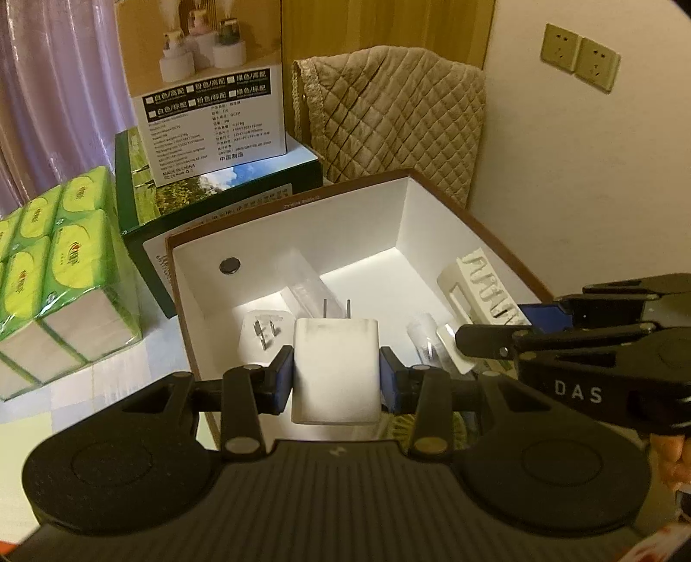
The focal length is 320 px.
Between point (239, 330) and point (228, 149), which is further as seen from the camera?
point (239, 330)

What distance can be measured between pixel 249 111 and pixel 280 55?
0.191ft

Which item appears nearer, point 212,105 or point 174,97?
point 174,97

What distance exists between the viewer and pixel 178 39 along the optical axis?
17.4 cm

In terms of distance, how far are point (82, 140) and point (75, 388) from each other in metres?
1.142

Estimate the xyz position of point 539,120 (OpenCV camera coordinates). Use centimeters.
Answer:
(43.1, -33.2, 53.1)

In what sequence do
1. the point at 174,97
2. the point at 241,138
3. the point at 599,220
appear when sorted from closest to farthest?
the point at 174,97 < the point at 241,138 < the point at 599,220

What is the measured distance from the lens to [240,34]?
0.194 m

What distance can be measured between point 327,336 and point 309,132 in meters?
0.396

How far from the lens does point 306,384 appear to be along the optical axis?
13.5cm

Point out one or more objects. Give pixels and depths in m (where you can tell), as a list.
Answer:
- clear tube (302, 281)
- open box (302, 216): 0.290 m

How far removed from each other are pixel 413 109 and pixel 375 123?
89 millimetres

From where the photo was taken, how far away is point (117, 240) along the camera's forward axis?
0.296 metres

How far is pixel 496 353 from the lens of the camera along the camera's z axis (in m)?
0.147

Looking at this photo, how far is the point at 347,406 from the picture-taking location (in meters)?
0.131

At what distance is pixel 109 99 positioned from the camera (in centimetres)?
82.6

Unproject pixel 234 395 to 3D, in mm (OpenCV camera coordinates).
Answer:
(-29, 33, 82)

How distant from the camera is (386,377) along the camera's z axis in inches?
4.82
